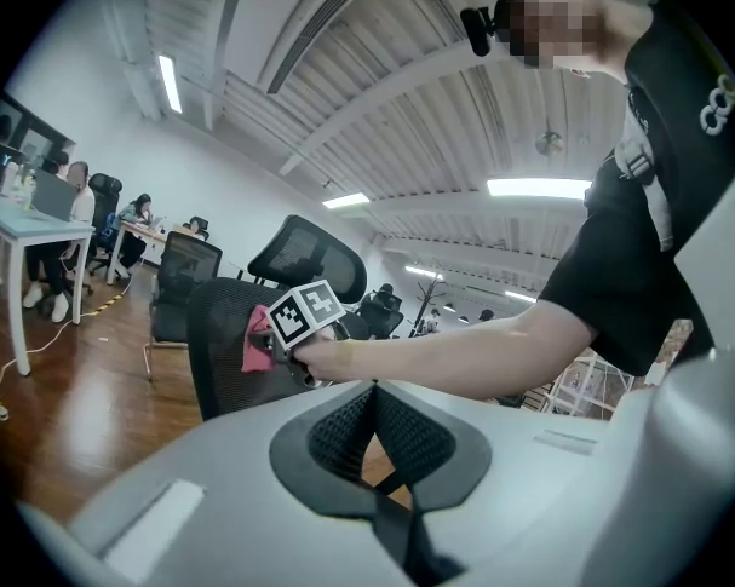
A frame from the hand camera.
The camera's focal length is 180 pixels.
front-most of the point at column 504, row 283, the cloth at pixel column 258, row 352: the cloth at pixel column 258, row 352
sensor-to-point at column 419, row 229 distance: 3.74 metres
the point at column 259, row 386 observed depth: 0.33 metres
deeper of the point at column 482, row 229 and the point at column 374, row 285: the point at column 374, row 285
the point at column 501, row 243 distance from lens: 2.74 metres
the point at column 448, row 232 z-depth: 3.34 metres
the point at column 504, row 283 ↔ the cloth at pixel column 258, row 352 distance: 4.99 metres
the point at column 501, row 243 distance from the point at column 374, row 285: 3.04 metres
